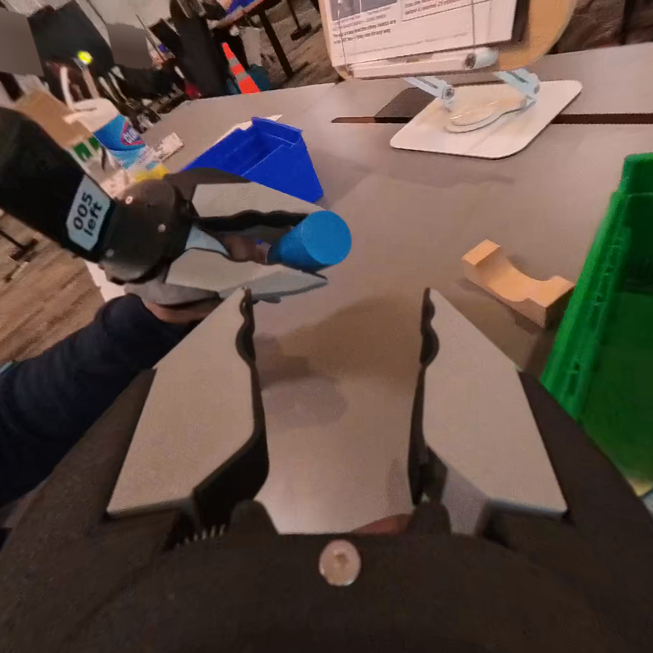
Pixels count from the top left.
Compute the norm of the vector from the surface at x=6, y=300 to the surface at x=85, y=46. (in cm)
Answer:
387.0
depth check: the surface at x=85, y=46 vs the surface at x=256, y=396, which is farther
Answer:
surface at x=85, y=46
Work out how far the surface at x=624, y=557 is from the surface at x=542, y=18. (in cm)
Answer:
40.3
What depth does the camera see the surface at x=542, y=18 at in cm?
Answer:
28.7
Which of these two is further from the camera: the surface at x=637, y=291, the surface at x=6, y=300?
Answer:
surface at x=6, y=300
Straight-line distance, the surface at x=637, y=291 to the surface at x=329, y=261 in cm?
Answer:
24.4
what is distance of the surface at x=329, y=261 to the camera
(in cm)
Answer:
18.7
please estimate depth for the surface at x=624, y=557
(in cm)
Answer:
5.3
